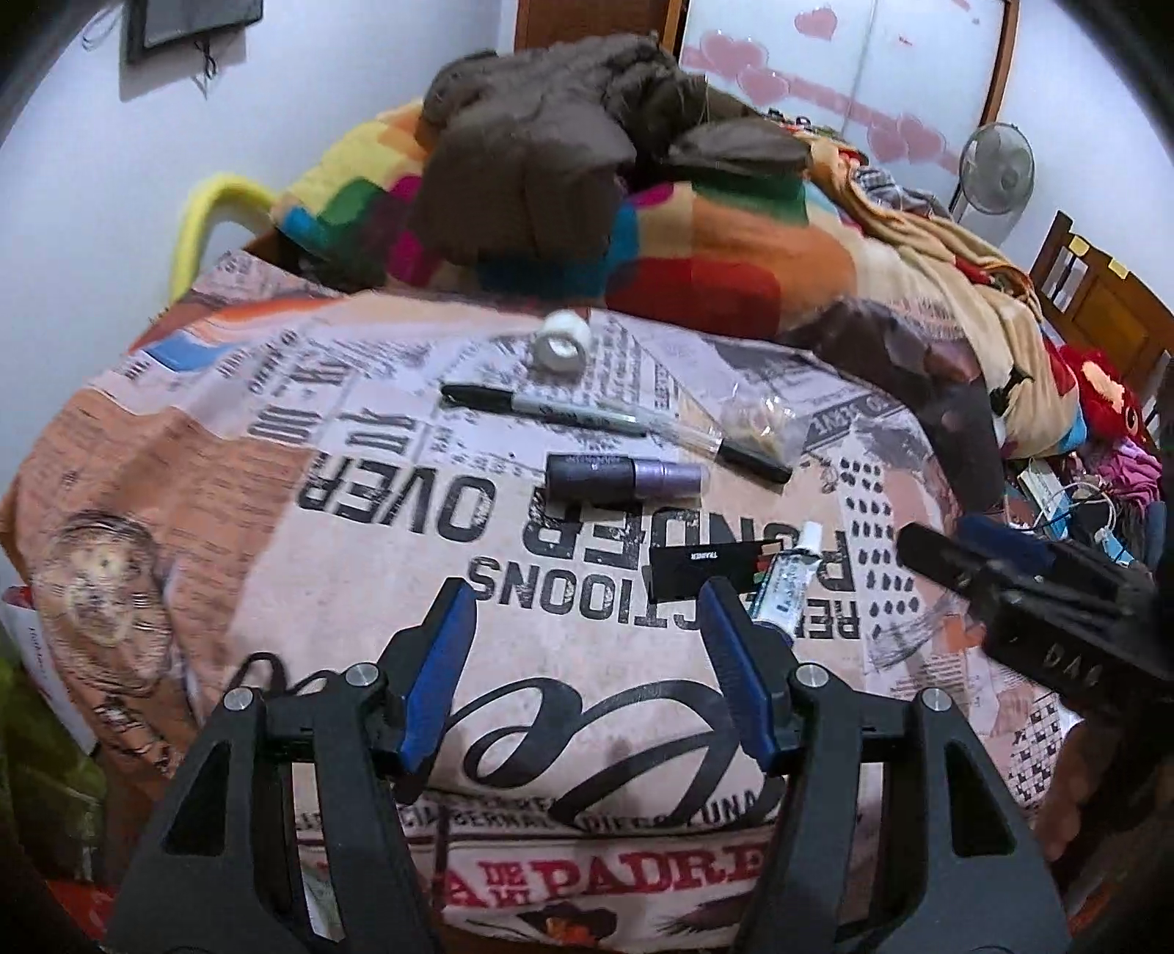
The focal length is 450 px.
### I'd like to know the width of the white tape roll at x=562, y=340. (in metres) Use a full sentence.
The real width of the white tape roll at x=562, y=340 is roughly 0.037 m.

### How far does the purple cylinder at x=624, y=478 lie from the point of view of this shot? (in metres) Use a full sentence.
The camera is separated from the purple cylinder at x=624, y=478 by 0.225 m.

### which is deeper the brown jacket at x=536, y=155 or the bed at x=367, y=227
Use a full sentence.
Checking the brown jacket at x=536, y=155 against the bed at x=367, y=227, the farther from the camera turns out to be the bed.

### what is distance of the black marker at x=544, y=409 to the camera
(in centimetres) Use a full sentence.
The black marker at x=544, y=409 sits 27.0 cm from the camera.

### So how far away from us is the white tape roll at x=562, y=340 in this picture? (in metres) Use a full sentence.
In this image, the depth of the white tape roll at x=562, y=340 is roughly 0.279 m.

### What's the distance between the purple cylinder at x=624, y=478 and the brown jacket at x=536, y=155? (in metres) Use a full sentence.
The purple cylinder at x=624, y=478 and the brown jacket at x=536, y=155 sit about 0.255 m from each other.

